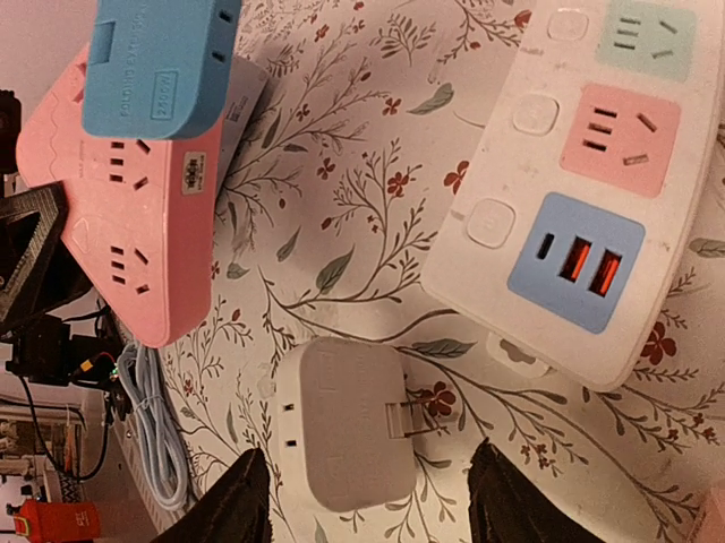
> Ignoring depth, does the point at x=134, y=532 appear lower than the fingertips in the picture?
Yes
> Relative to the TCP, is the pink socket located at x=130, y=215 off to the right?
No
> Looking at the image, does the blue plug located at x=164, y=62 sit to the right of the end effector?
No
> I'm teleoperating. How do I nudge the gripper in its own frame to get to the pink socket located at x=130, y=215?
Left by 3.5 in, up by 2.1 in and forward by 2.4 in
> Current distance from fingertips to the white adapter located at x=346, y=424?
0.9 in
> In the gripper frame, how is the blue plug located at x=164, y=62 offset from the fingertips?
Left by 2.3 in, up by 4.0 in and forward by 1.7 in
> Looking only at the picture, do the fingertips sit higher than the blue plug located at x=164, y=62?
No
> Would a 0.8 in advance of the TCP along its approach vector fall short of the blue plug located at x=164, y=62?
Yes
